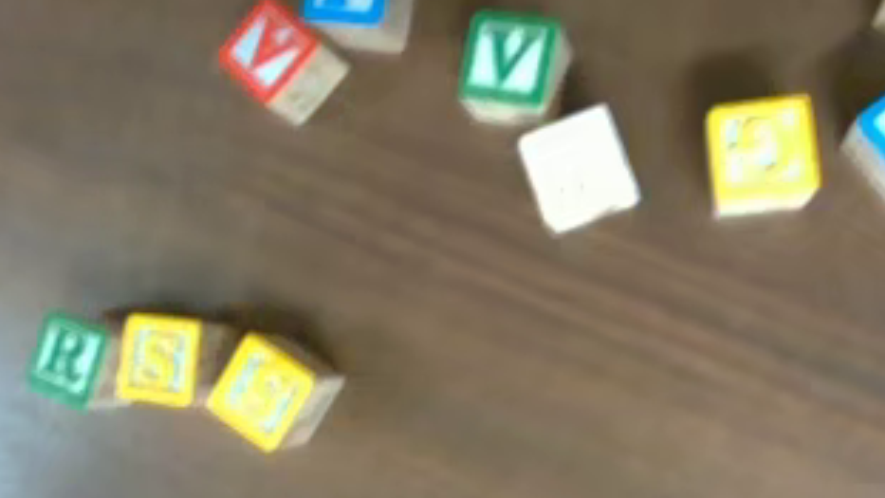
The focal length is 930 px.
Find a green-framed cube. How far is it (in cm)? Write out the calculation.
Pixel: (519, 52)
Edges: (465, 62), (564, 76)
Size in pixels = √((564 − 465)² + (76 − 62)²) = 100 px
Actual size ≈ 3.4 cm
Distance from the camera = focal length × actual size ÷ size in pixels = 930 × 3.4 ÷ 100 = 31.6 cm
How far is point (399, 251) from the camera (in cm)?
34.7
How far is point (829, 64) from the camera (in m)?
0.32
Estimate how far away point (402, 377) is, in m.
0.34
